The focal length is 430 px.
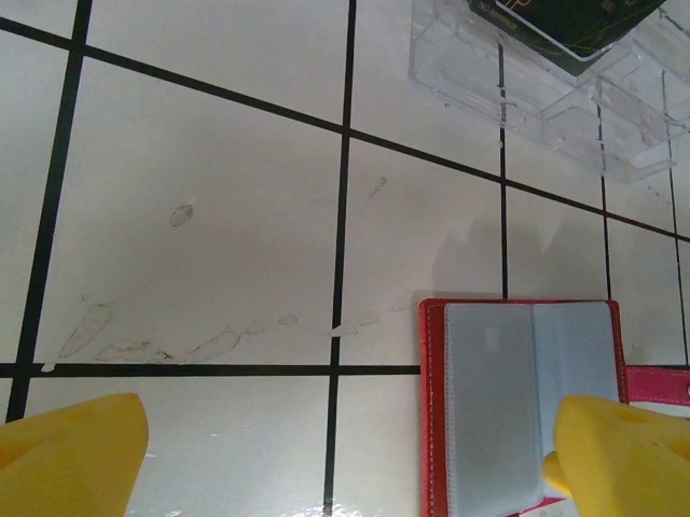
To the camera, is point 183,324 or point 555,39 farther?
point 555,39

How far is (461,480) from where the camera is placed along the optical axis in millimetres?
181

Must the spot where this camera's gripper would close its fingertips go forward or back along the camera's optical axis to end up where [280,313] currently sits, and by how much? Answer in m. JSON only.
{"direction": "forward", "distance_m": 0.064}

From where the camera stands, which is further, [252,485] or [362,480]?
[362,480]

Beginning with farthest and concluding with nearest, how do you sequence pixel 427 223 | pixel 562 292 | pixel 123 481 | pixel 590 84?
pixel 590 84, pixel 562 292, pixel 427 223, pixel 123 481

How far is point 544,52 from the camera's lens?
0.726 ft

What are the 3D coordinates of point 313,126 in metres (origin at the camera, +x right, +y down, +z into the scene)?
(-0.012, -0.055, 0.175)

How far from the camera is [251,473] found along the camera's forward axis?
5.73 inches

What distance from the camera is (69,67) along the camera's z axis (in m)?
0.13

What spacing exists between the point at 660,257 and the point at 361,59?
271 millimetres

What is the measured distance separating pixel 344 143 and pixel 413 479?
14.5 cm

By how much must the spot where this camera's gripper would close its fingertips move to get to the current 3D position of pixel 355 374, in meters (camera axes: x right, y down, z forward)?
(0.003, 0.011, 0.077)

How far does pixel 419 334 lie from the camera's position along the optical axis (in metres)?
0.19

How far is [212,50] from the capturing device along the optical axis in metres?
0.16

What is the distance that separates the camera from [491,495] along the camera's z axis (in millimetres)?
187

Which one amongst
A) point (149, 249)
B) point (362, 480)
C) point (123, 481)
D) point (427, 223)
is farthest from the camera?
point (427, 223)

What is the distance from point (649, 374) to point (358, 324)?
8.24 inches

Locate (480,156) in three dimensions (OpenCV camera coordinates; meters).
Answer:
(0.072, -0.055, 0.225)

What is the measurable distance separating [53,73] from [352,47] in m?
0.12

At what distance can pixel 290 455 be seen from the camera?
0.503 feet

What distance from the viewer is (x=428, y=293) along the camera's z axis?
0.20 m

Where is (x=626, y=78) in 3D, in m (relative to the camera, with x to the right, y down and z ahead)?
(0.213, -0.137, 0.317)

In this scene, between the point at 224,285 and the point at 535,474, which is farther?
the point at 535,474

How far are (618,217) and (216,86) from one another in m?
0.27

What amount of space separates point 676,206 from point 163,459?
394mm

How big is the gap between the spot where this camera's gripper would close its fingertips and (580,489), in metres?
0.05

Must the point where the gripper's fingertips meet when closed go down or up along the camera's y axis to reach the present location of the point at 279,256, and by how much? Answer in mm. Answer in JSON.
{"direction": "up", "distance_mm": 36}
